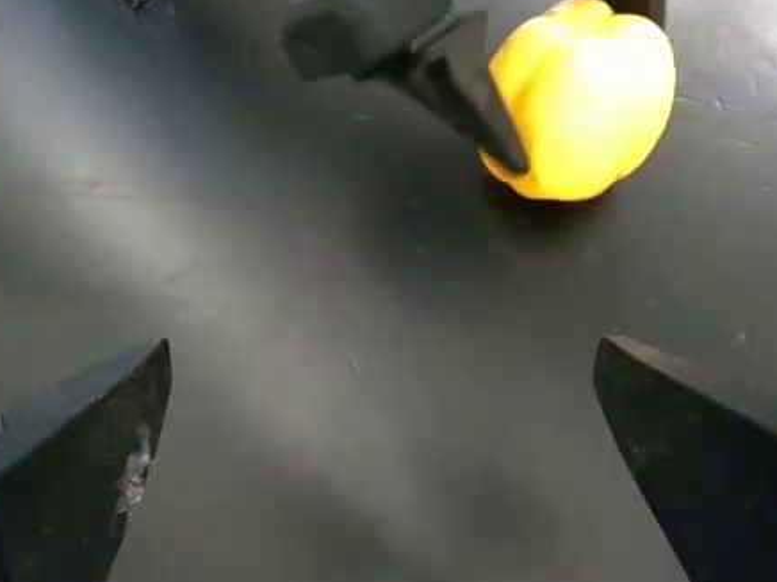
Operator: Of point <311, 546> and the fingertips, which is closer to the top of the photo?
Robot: the fingertips
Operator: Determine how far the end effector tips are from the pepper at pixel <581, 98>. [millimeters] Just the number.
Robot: 177
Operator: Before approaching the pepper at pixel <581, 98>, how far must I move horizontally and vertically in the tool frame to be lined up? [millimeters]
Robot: 83 right; 40 up
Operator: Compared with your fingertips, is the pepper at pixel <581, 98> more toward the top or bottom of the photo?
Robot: top
